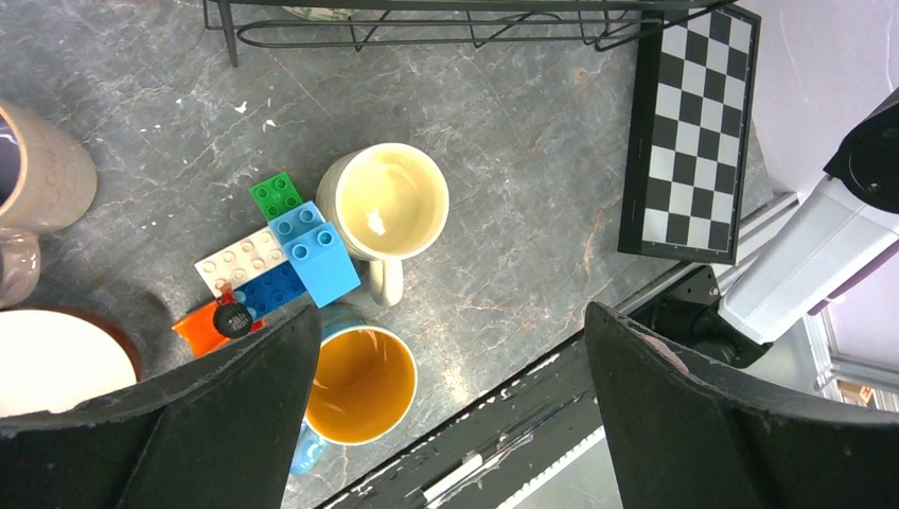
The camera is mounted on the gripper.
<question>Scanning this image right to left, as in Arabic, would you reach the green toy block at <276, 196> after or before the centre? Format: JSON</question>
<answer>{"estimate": "after"}</answer>
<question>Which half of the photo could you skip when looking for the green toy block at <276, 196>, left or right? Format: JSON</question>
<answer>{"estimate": "right"}</answer>
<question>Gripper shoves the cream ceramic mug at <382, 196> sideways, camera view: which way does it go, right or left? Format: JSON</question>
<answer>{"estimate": "left"}</answer>
